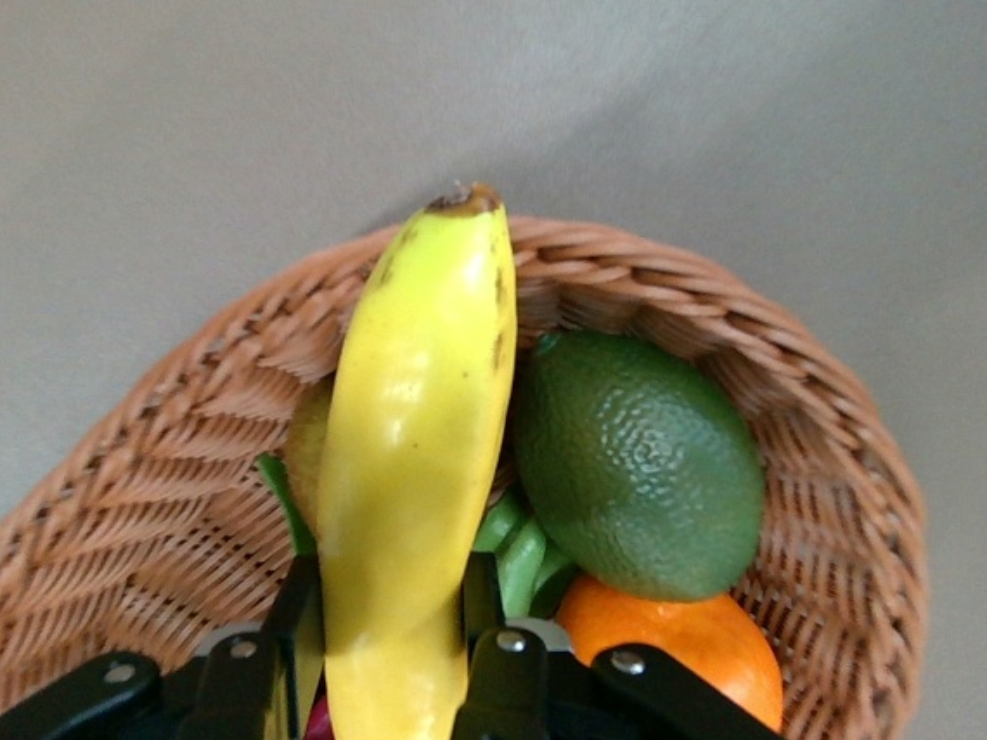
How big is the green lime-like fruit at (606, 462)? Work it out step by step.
Real size ≈ 6.8 cm
Opposite edges: (512, 447), (764, 487)
Apparent size = √((764 − 512)² + (487 − 447)²) = 255 px
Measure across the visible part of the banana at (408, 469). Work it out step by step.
Real size ≈ 3.5 cm
Opposite edges: (323, 457), (491, 482)
Apparent size = √((491 − 323)² + (482 − 457)²) = 170 px
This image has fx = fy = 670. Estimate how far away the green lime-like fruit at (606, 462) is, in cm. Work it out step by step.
Depth = focal length × real size / apparent size = 670 × 6.8 / 255 = 17.9 cm
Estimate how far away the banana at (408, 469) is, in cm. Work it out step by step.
Depth = focal length × real size / apparent size = 670 × 3.5 / 170 = 13.8 cm
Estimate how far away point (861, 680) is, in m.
0.191
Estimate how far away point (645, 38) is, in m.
0.220
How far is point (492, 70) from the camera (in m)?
0.224
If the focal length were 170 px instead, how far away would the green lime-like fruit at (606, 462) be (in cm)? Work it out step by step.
Depth = focal length × real size / apparent size = 170 × 6.8 / 255 = 4.5 cm
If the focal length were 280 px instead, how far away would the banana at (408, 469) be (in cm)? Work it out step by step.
Depth = focal length × real size / apparent size = 280 × 3.5 / 170 = 5.8 cm
